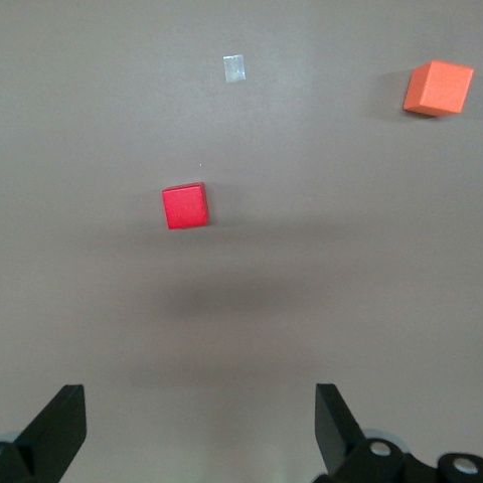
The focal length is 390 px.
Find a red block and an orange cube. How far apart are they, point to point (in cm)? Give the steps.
Red block: pixel (185, 206), depth ≈ 47.7 cm
Orange cube: pixel (438, 87), depth ≈ 44.2 cm
Gap across the image ≈ 32.1 cm
Depth gap = 47.7 − 44.2 = 3.5 cm
Straight-line distance = √(gap across the image² + depth gap²) = √(32.1² + 3.5²) = 32.3 cm
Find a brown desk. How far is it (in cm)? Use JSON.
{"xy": [20, 151], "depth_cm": 51.3}
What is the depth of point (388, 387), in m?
0.590
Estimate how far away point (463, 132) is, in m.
0.497
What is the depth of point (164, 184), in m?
0.521
